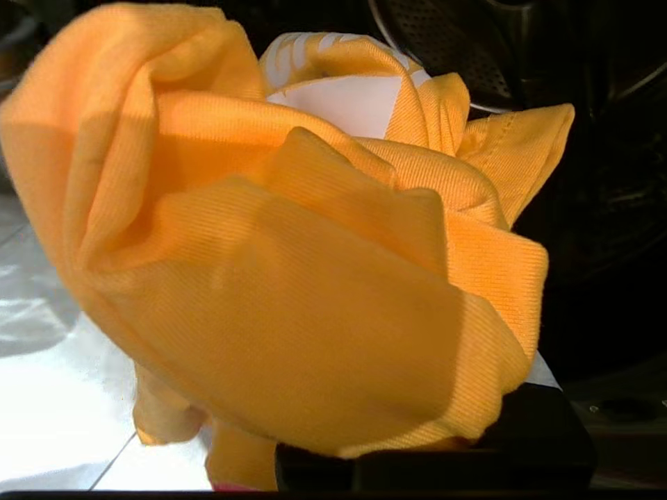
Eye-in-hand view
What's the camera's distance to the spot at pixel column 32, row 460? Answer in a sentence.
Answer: The spot at pixel column 32, row 460 lies at roughly 636 millimetres from the camera.
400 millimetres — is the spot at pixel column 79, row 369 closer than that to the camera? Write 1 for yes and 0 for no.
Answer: 0
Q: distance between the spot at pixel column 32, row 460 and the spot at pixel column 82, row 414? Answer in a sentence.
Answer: From the spot at pixel column 32, row 460 to the spot at pixel column 82, row 414 it is 76 millimetres.
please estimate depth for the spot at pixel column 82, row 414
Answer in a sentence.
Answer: The estimated depth of the spot at pixel column 82, row 414 from the camera is 669 millimetres.
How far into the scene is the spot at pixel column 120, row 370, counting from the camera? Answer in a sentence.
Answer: The camera sees the spot at pixel column 120, row 370 at a depth of 699 millimetres.
